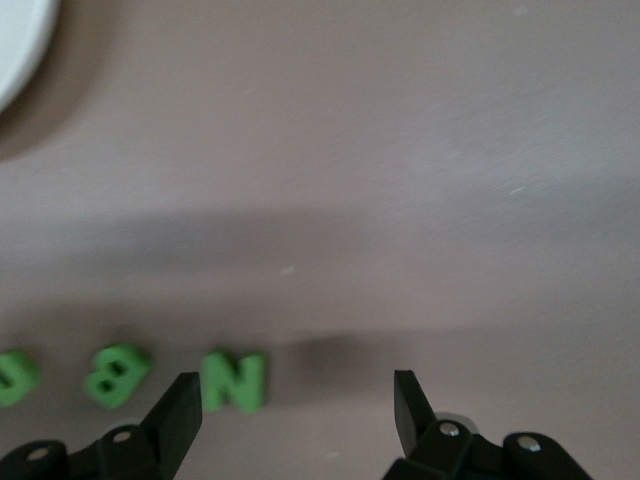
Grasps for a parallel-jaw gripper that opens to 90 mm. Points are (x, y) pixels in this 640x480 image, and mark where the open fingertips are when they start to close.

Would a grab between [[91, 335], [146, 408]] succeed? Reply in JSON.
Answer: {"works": true}

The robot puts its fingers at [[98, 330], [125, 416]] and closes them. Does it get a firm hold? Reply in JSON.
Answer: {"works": true}

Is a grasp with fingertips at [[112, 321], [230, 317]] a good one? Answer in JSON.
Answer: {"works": false, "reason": "misses"}

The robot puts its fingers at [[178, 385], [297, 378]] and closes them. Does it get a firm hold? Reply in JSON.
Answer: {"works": true}

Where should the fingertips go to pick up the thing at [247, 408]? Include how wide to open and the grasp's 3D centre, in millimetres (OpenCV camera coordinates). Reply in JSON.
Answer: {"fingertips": [[189, 378], [285, 382]], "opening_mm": 52, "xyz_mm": [-46, 75, 208]}

